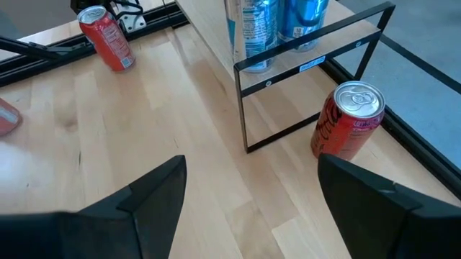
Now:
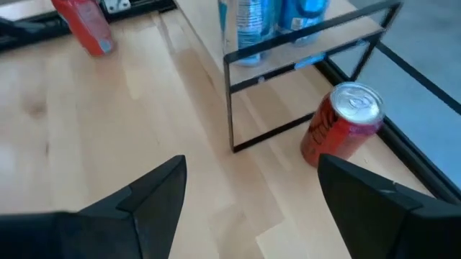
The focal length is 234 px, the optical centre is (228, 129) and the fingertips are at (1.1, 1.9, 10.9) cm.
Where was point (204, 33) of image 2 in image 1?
[215, 44]
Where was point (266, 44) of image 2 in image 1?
[271, 52]
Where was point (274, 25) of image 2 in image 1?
[277, 34]
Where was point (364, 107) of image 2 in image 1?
[365, 103]
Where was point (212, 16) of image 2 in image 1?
[222, 31]
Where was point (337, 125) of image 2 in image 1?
[341, 121]
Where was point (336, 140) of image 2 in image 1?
[342, 135]
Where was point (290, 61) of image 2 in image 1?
[295, 65]
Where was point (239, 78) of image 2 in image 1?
[249, 83]
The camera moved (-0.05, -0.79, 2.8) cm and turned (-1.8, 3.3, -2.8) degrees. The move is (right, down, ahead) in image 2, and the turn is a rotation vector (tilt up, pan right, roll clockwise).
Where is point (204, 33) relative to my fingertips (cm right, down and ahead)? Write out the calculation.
In image 1: (215, 44)
Lens distortion: small
With the camera's turn undone = (215, 44) rotated by (1.8, -3.3, 2.8) degrees = (206, 34)
Shift in x = 206 - 204 = 2 px, too small to triangulate
Depth ≈ 27.1 cm
Right of the camera = (x - centre x) × depth / focal length = (204 - 228) × 27.1 / 234 = -2.8 cm
Down from the camera = (y - centre y) × depth / focal length = (33 - 129) × 27.1 / 234 = -11.1 cm
Offset = (right, down, depth) - fingertips = (-2.8, -11.1, 27.1) - (1.1, 1.9, 10.9) = (-3.9, -13.0, 16.2) cm
Would the fingertips close on that exact spot? no
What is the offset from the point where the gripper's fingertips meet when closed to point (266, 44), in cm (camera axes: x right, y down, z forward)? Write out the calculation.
In image 1: (271, 52)
Lens distortion: small
With the camera's turn undone = (271, 52) rotated by (1.8, -3.3, 2.8) degrees = (261, 46)
Shift in x = 261 - 266 = -5 px, too small to triangulate
Depth ≈ 21.1 cm
Right of the camera = (x - centre x) × depth / focal length = (266 - 228) × 21.1 / 234 = 3.4 cm
Down from the camera = (y - centre y) × depth / focal length = (44 - 129) × 21.1 / 234 = -7.7 cm
Offset = (right, down, depth) - fingertips = (3.4, -7.7, 21.1) - (1.1, 1.9, 10.9) = (2.3, -9.6, 10.2) cm
Would the fingertips close on that exact spot? no
